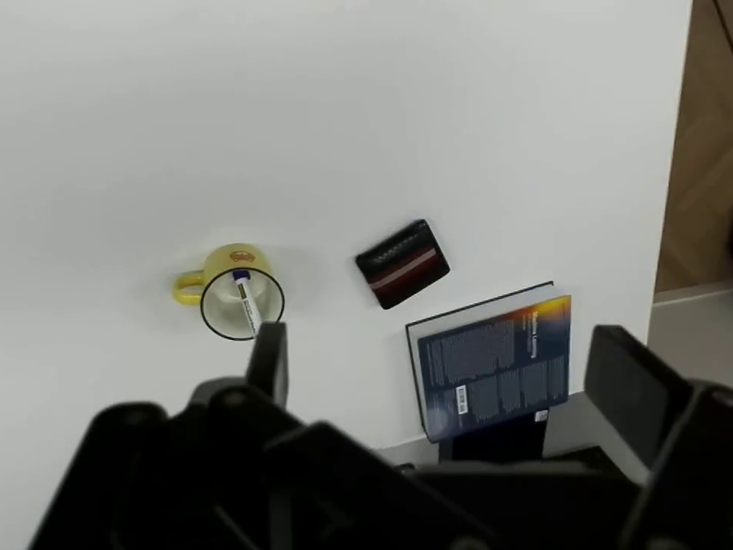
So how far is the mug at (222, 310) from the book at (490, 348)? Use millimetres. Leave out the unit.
395
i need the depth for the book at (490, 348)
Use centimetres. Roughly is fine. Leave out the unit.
82
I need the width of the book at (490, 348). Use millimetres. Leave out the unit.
247
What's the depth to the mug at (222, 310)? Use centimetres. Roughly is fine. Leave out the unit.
69
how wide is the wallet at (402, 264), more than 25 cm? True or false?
False
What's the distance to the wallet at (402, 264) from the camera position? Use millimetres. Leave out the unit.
742
